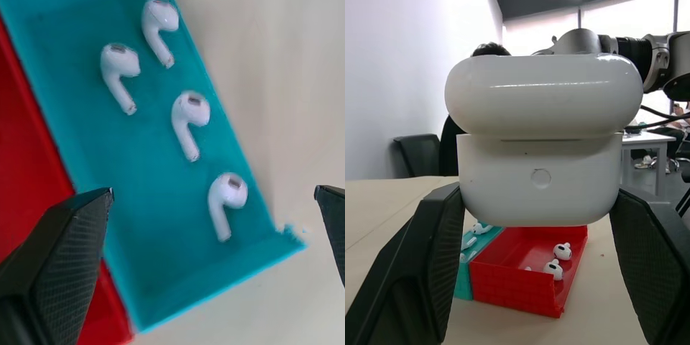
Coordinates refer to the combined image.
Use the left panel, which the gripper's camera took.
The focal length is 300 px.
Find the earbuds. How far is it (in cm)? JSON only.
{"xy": [188, 113], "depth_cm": 17.4}
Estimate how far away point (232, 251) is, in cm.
17.7
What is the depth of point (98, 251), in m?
0.087
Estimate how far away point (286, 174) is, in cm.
19.6
